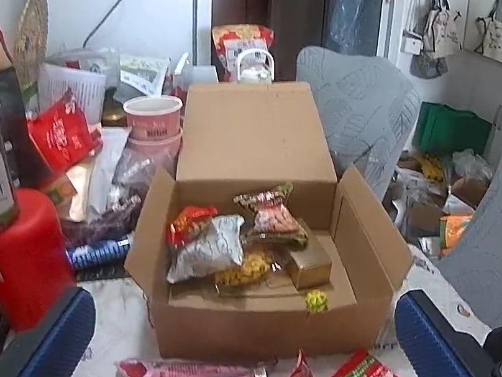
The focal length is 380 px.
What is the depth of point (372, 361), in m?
0.35
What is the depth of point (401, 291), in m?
0.45
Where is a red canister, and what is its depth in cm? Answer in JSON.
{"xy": [23, 258], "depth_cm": 31.4}
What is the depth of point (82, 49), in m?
0.62
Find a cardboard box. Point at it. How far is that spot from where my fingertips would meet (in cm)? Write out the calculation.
Where the fingertips would meet: at (240, 280), depth ≈ 13.1 cm
Cardboard box: at (248, 137), depth ≈ 59.2 cm
Ahead = object depth − fingertip depth = 59.2 − 13.1 = 46.1 cm
Right of the fingertips ≈ 1.1 cm
Down from the fingertips ≈ -10.2 cm
Straight-line distance = √(ahead² + right² + down²) = √(46.1² + 1.1² + (-10.2)²) = 47.2 cm
